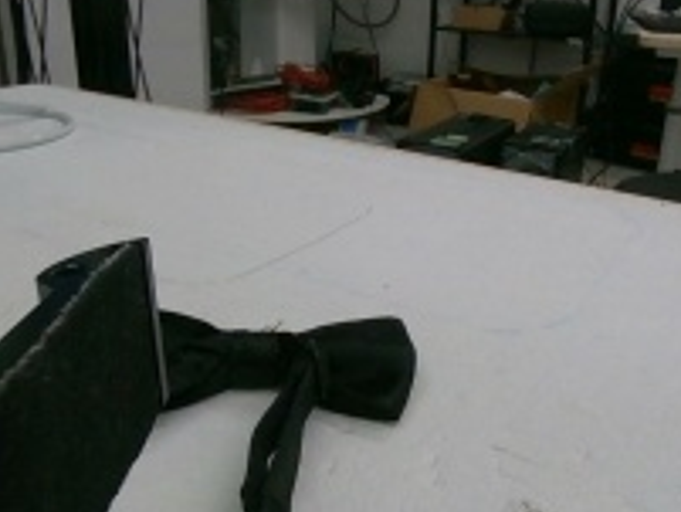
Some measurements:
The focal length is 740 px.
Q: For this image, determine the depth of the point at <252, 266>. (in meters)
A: 0.335 m.
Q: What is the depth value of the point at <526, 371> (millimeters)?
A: 253 mm.
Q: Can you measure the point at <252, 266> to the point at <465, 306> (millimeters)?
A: 99 mm.
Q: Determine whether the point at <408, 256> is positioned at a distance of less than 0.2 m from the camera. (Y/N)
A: N.
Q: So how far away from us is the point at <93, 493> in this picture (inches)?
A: 3.2 in.
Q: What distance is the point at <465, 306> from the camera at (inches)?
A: 11.7 in.
